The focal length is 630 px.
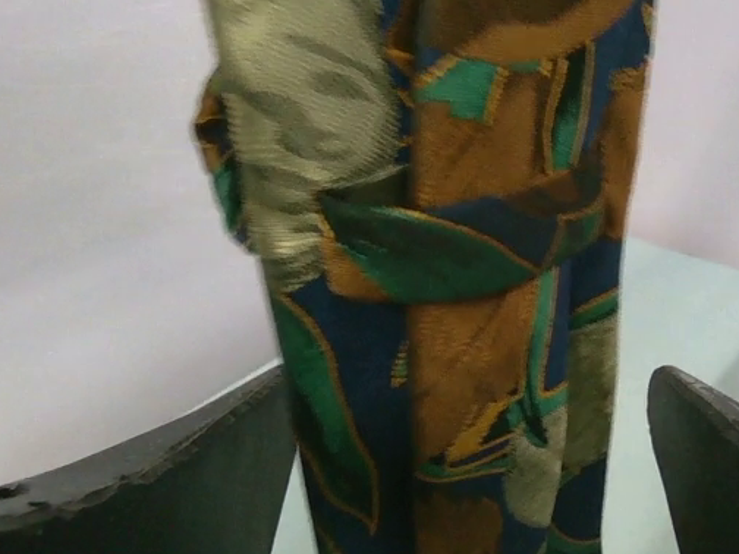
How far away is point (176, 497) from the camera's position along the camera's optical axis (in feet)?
0.306

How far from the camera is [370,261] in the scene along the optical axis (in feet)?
0.272

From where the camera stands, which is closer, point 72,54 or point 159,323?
point 72,54

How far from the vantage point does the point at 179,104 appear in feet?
1.732

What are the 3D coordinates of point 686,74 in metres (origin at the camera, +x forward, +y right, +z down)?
(0.574, 0.305, -0.197)

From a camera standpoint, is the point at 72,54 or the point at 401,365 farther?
the point at 72,54

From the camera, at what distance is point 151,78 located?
1.668 feet

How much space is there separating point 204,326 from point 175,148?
161 millimetres

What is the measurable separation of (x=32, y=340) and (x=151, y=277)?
0.096 meters

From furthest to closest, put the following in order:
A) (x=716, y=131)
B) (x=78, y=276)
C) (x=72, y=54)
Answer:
(x=716, y=131)
(x=78, y=276)
(x=72, y=54)

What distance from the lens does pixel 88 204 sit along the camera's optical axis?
0.511 meters

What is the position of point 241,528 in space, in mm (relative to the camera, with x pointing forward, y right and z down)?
(116, -22, 45)

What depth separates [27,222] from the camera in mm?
490

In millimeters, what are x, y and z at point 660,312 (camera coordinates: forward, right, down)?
(558, 273, 33)

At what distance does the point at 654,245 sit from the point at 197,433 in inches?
25.90

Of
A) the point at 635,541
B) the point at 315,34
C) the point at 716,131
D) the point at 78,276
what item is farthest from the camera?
the point at 716,131

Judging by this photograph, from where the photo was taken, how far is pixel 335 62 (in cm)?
8.1

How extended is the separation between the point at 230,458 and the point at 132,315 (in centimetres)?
47.9

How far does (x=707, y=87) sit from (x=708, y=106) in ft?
0.060

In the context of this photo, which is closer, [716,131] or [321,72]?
[321,72]

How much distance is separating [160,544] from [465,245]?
58mm

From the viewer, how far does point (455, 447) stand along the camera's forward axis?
89 millimetres

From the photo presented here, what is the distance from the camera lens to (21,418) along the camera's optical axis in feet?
1.743
